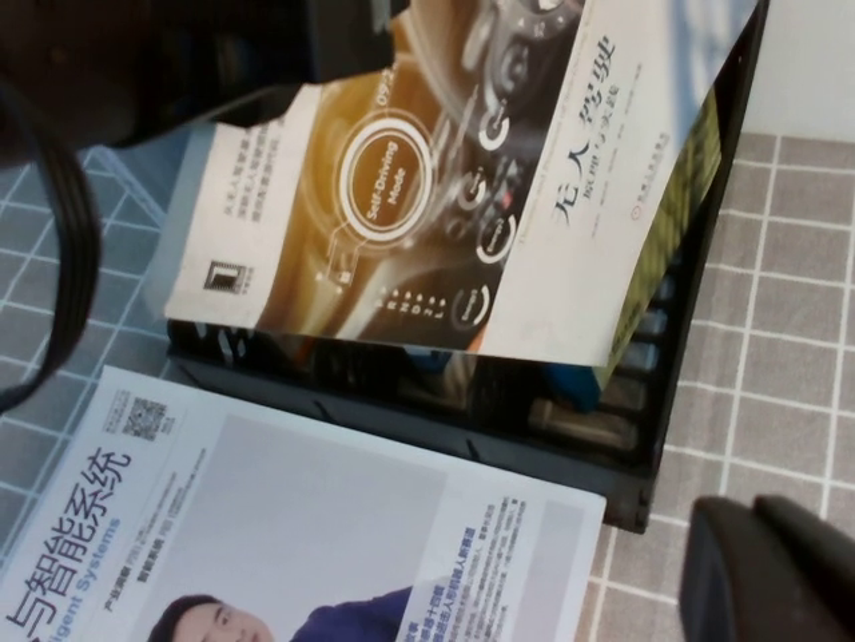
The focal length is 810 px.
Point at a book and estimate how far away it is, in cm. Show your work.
Pixel: (201, 514)
Edge pixels: (39, 505), (604, 505)
Apparent size = 604 − 39 = 565 px
True size ≈ 30.0 cm
Distance = focal length × true size / apparent size = 810 × 30.0 / 565 = 43.0 cm
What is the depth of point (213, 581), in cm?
40.7
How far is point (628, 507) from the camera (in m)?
0.39
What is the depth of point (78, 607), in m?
0.41
